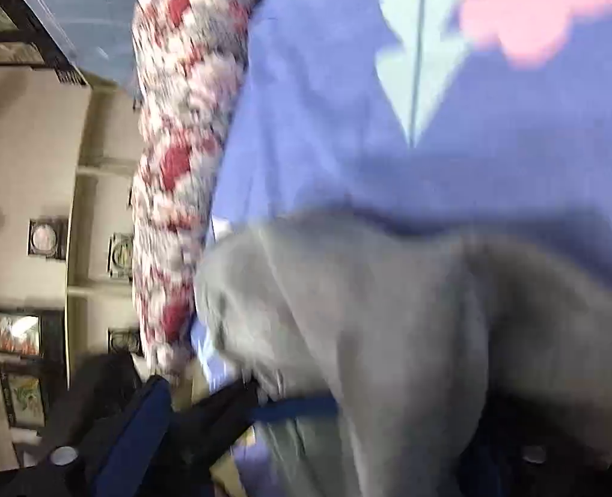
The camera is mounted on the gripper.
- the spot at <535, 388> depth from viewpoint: 10.2 cm
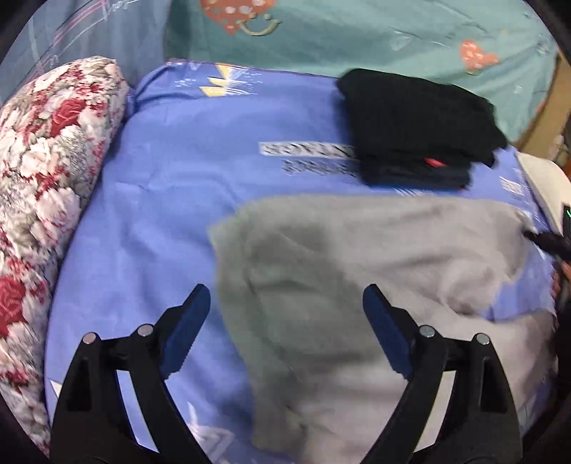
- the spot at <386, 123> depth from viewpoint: 22.1 cm
